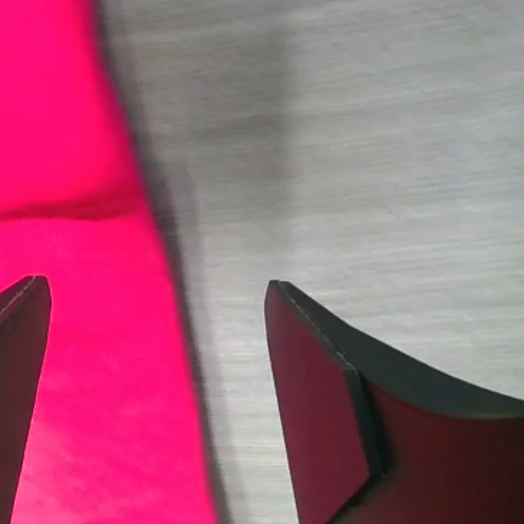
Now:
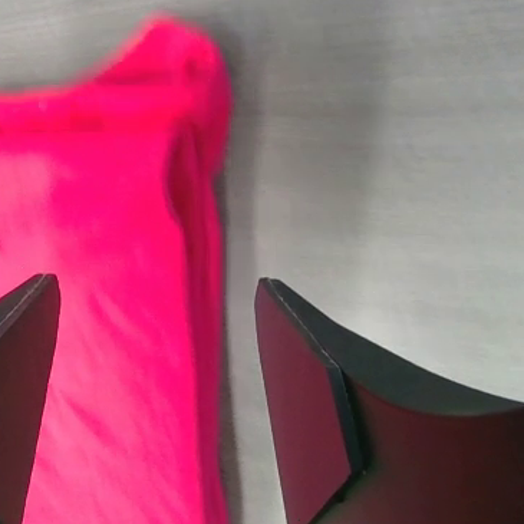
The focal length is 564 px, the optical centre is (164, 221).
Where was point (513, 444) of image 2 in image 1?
on the gripper
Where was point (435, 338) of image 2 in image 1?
[341, 233]
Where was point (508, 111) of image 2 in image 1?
out of view
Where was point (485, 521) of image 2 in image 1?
on the gripper
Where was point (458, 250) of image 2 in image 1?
[349, 141]
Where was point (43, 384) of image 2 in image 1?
on the gripper
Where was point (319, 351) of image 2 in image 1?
on the gripper
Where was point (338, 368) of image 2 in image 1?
on the gripper
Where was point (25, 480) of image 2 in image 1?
on the gripper
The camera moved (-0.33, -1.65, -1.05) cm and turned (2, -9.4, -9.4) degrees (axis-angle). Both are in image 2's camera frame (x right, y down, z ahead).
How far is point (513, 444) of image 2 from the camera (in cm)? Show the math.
Same point in image 1: it moves with the camera, so can't triangulate
Depth by eye ≈ 4.5 cm
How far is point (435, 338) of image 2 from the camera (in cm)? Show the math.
Same point in image 1: (341, 233)
Lens distortion: small
With the camera's turn undone = (341, 233) rotated by (-2, 9.4, 9.4) degrees = (443, 293)
Shift in y = 293 - 338 = -45 px
Pixels from centre = 293 - 221 = 72 px
Depth = (focal length · move down - pixels from centre · move ahead) / shift = (564 · (-1.65) - 72 · (-1.05)) / (-45) = (-930.6 - (-75.6)) / (-45) = -855 / (-45) = 19.0 cm
